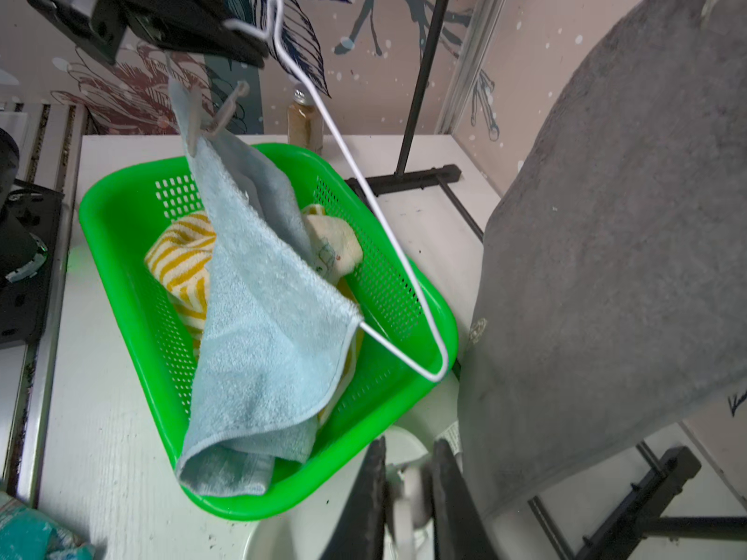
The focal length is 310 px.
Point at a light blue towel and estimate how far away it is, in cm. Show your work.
Position in the image: (281, 323)
Edges: (265, 491), (277, 168)
Size in the image = sqrt((277 - 265)^2 + (491 - 168)^2) = 323 px
Actual size: about 30.8 cm
Depth = focal length * actual size / size in the image = 310 * 30.8 / 323 = 29.6 cm
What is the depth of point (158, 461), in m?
0.289
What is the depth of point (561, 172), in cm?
36.7
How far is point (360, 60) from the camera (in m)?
0.657
